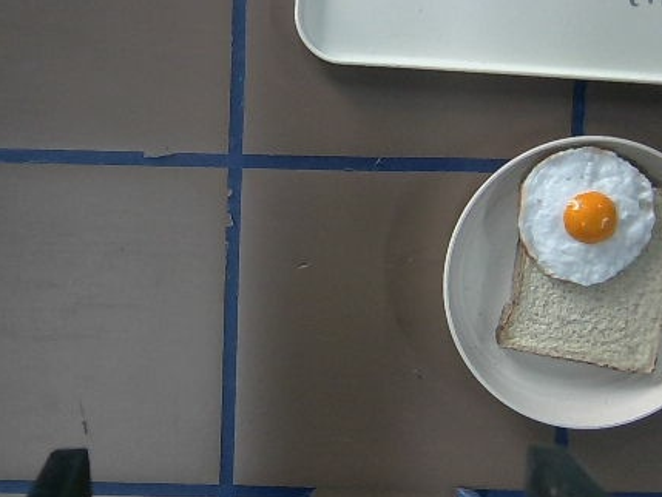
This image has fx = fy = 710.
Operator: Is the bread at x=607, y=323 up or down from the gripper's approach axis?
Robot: Go down.
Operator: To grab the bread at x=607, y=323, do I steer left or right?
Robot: My answer: right.
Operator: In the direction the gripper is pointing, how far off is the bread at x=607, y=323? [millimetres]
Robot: About 328mm along the axis.
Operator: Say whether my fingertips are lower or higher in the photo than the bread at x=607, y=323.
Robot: In the photo, the fingertips appear lower than the bread at x=607, y=323.
